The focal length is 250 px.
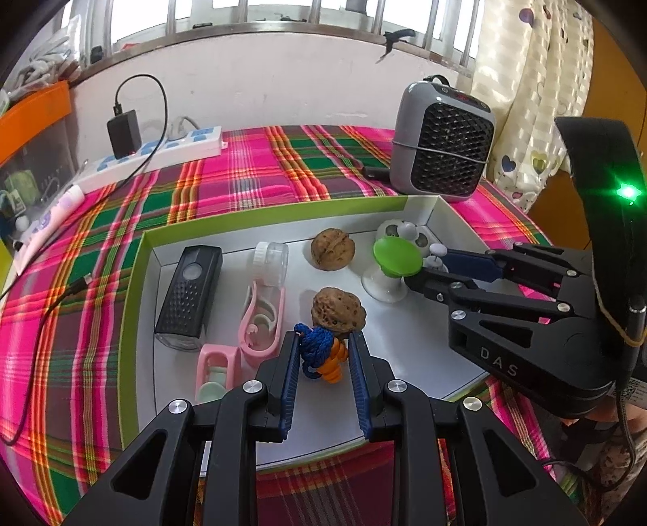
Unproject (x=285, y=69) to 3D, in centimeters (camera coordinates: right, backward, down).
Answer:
(-7.3, -35.7, -39.6)

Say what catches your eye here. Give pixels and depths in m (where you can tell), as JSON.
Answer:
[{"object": "walnut", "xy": [339, 310], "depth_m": 0.123}, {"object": "clear bottle", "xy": [272, 259]}, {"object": "white box", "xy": [419, 351], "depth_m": 0.141}]

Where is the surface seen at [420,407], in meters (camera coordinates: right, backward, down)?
(0.030, -0.066, 0.041)

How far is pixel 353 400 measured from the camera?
0.389 ft

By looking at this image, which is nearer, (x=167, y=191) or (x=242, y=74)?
(x=167, y=191)

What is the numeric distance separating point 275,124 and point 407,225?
410 millimetres

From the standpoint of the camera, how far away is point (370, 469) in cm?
9.4

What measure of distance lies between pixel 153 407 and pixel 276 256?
113mm

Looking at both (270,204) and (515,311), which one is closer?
(515,311)

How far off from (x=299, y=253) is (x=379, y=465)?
14.7 cm

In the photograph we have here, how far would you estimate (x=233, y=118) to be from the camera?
401 mm

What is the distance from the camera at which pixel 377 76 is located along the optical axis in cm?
40.7

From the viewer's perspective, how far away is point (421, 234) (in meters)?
0.181

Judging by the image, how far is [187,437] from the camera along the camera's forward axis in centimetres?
5.4

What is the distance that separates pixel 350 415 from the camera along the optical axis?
113 millimetres

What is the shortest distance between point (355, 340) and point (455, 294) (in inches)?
2.30

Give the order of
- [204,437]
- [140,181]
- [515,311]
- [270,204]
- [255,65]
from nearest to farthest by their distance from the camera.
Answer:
[204,437] < [515,311] < [270,204] < [140,181] < [255,65]

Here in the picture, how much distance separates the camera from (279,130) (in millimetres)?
376
